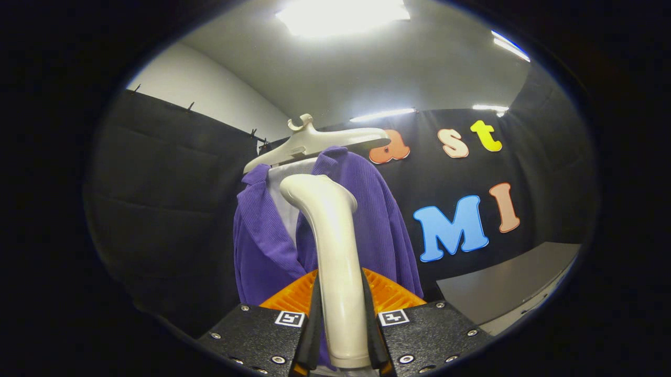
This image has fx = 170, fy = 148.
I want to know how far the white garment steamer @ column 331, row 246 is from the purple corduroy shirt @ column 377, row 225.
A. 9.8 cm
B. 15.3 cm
B
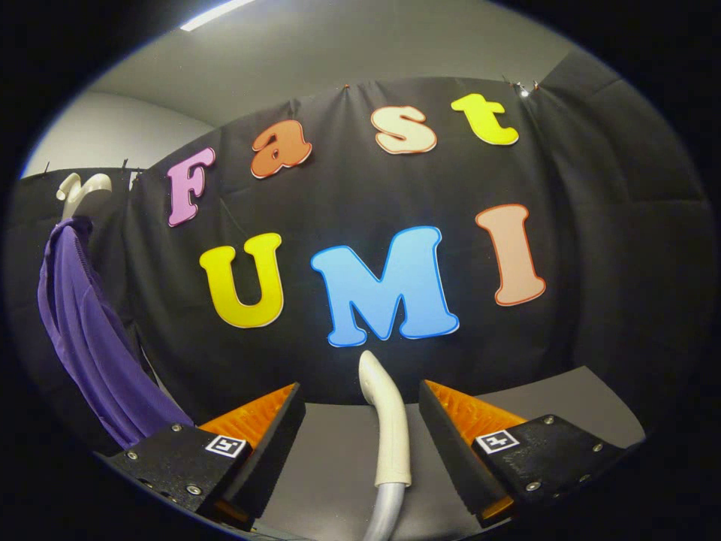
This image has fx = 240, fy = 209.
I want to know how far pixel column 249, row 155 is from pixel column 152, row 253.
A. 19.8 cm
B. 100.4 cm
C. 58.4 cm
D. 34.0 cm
C
